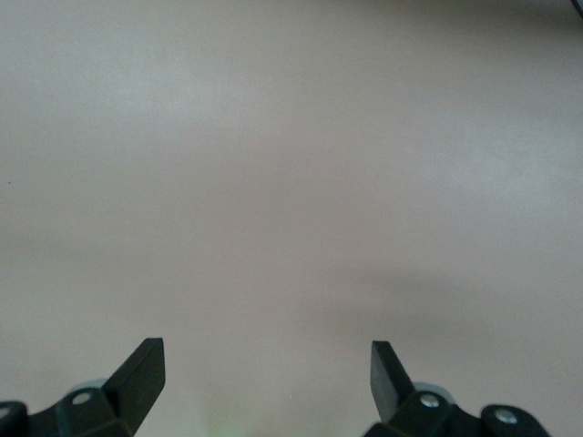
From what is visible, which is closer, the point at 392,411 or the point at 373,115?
the point at 392,411

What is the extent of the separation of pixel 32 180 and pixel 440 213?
701 millimetres

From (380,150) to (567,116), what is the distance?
31.2 centimetres

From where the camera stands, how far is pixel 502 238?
0.608 m

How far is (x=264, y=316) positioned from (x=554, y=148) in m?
0.572

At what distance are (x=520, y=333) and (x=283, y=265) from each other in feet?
1.468

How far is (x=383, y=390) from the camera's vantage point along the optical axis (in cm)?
12.8

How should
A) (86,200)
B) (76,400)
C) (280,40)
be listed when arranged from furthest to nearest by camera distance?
(86,200) → (280,40) → (76,400)

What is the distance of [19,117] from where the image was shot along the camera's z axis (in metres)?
0.581

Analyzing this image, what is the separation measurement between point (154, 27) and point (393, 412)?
63.3 cm

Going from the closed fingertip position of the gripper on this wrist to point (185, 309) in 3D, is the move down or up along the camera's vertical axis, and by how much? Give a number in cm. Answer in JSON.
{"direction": "down", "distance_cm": 10.1}

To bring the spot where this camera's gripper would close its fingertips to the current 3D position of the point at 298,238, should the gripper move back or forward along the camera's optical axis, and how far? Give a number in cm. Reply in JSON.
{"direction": "forward", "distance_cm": 44.7}

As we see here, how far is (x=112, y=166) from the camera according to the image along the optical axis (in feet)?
1.945

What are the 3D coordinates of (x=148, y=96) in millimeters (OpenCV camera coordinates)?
(-239, -204, 576)

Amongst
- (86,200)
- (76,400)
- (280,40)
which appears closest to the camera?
(76,400)

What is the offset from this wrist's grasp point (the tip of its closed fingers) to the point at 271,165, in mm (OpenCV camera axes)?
(-26, -151, 428)

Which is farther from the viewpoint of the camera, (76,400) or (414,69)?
(414,69)

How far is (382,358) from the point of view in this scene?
13.1 centimetres

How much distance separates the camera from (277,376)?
65.1cm

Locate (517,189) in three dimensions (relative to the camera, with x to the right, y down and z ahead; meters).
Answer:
(0.382, -0.051, 0.595)

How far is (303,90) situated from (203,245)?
31.1 centimetres

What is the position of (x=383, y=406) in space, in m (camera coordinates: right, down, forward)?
(0.033, 0.069, 0.129)

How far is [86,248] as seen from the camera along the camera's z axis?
2.016 ft

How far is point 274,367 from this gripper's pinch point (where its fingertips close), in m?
0.529

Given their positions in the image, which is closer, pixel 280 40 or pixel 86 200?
pixel 280 40

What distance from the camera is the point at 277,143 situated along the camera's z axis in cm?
58.7

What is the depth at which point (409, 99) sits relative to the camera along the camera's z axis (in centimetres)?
57.5
